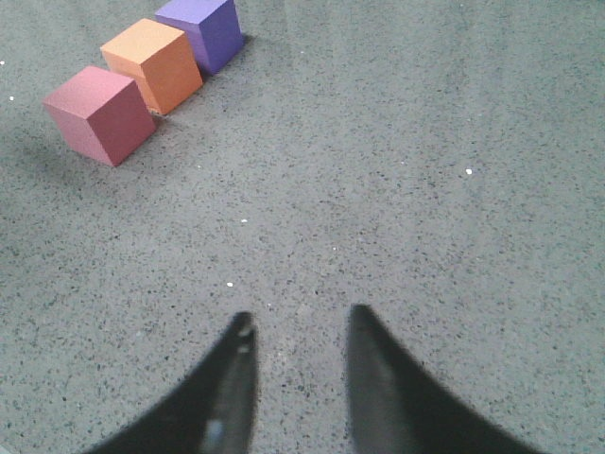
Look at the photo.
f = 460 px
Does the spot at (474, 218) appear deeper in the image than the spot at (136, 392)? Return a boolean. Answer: true
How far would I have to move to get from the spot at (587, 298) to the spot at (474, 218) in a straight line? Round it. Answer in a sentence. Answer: The Euclidean distance from the spot at (587, 298) to the spot at (474, 218) measures 9 centimetres.
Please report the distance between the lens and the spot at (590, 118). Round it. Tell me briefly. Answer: The depth at the spot at (590, 118) is 41 centimetres.
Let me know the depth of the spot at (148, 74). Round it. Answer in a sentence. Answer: The spot at (148, 74) appears at a camera distance of 44 centimetres.
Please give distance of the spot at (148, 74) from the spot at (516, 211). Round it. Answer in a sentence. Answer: The segment joining the spot at (148, 74) and the spot at (516, 211) has a length of 34 centimetres.
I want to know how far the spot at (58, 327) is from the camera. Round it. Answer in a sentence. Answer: The camera is separated from the spot at (58, 327) by 33 centimetres.
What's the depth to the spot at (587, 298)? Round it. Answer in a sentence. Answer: The spot at (587, 298) lies at roughly 31 centimetres from the camera.
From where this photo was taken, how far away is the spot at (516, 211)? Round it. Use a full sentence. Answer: The distance between the camera and the spot at (516, 211) comes out to 35 centimetres.
